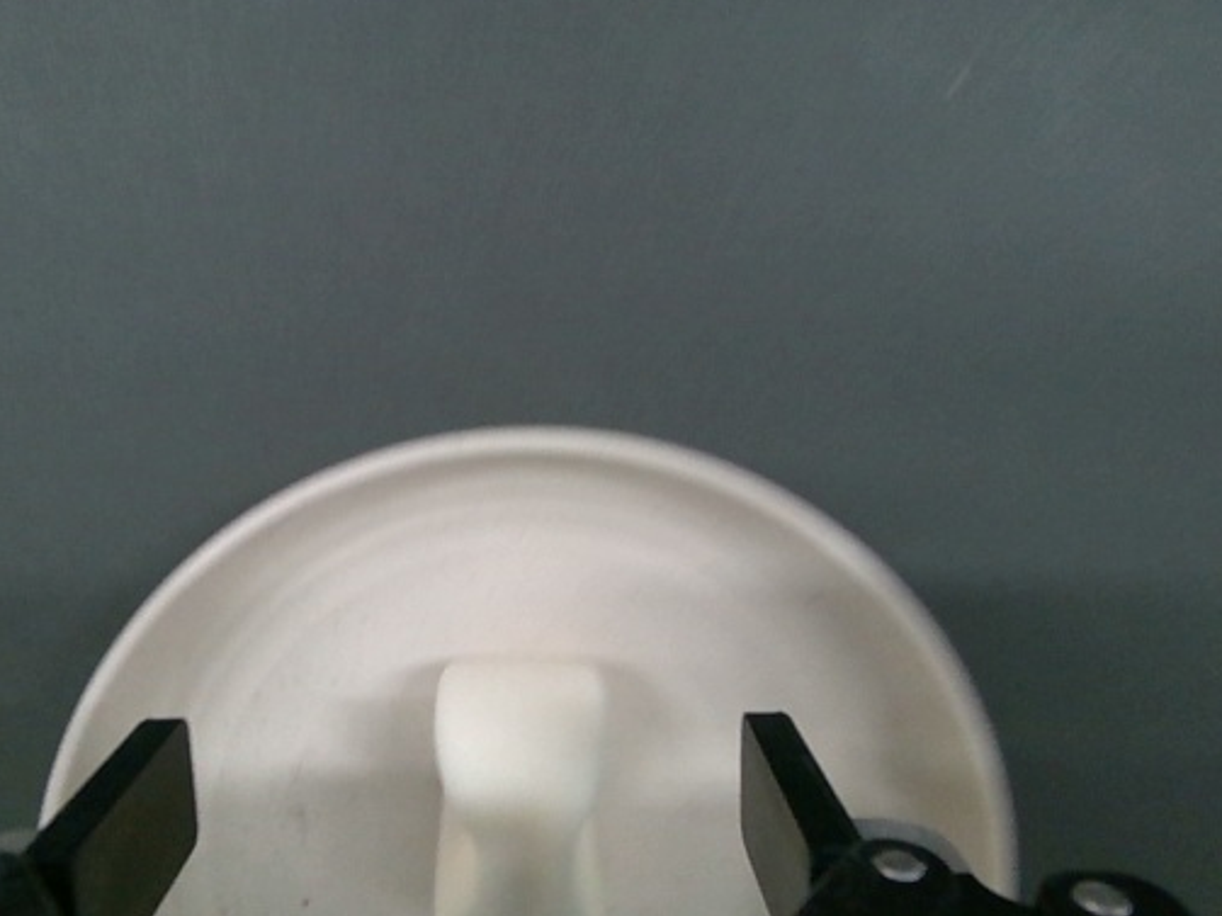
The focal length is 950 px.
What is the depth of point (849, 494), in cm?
20.9
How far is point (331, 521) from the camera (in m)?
0.189
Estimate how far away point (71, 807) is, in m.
0.123
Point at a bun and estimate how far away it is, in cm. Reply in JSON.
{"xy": [521, 834], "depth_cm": 19.8}
